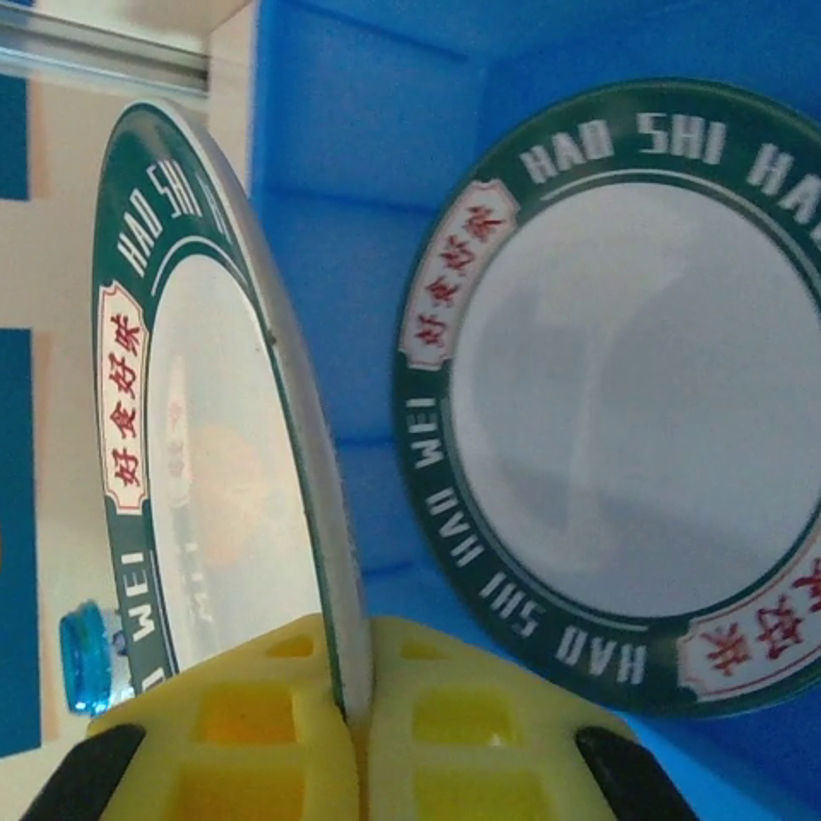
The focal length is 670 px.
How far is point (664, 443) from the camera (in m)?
0.191
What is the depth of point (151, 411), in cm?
19.6
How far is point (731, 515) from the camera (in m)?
0.177
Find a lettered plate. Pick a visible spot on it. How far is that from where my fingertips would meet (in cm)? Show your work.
Where the fingertips would meet: pixel (360, 650), depth ≈ 9.4 cm
Lettered plate: pixel (649, 346), depth ≈ 19.1 cm
Ahead = object depth − fingertip depth = 19.1 − 9.4 = 9.7 cm
Right of the fingertips ≈ 8.4 cm
Down from the fingertips ≈ -5.2 cm
Total distance = √(ahead² + right² + down²) = √(9.7² + 8.4² + (-5.2)²) = 13.8 cm
